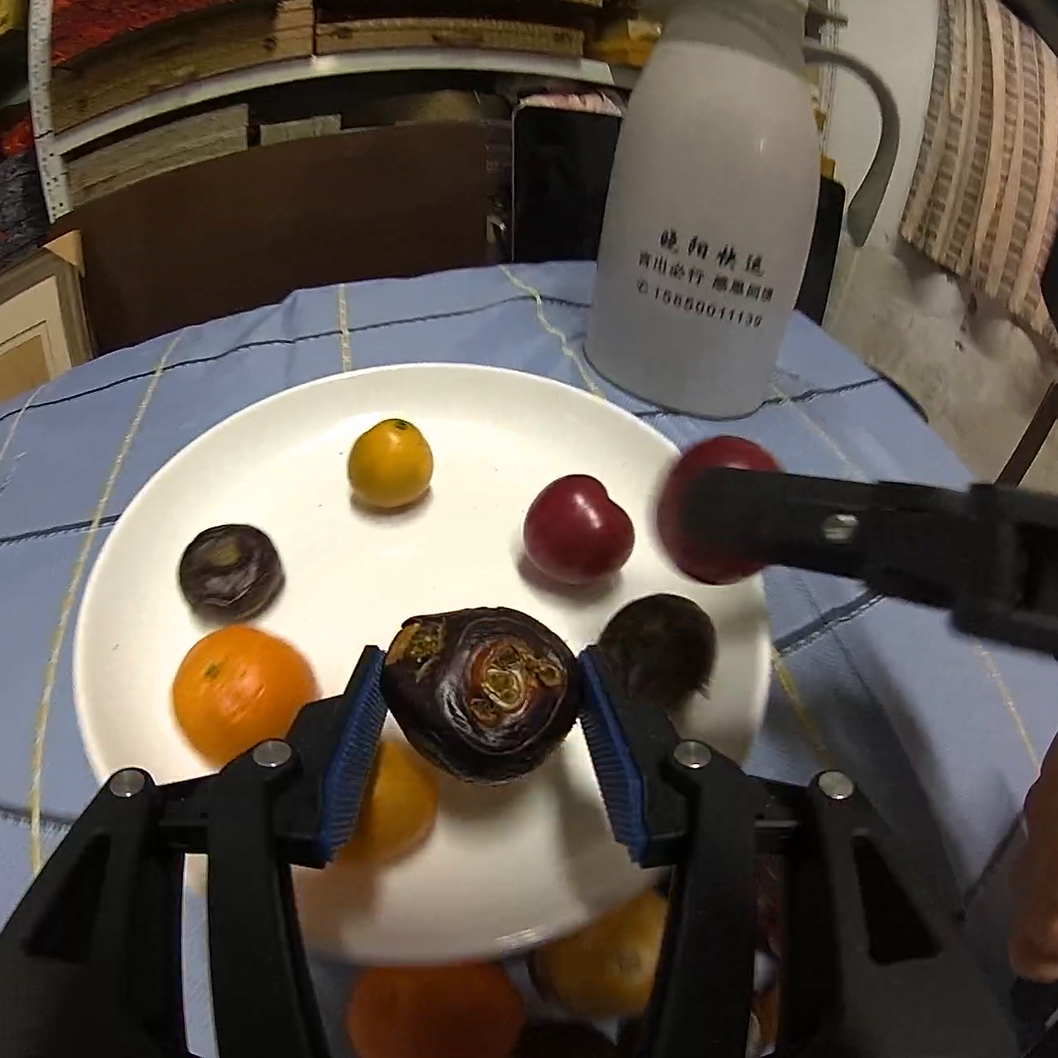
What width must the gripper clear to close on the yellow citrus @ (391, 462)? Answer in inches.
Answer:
1.4
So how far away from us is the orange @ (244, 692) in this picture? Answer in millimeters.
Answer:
120
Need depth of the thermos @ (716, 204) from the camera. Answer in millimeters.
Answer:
201
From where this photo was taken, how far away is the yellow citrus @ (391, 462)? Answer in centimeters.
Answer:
19.8
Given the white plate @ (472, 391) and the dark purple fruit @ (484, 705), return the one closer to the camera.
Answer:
dark purple fruit
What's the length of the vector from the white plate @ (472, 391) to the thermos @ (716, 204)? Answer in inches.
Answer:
6.8
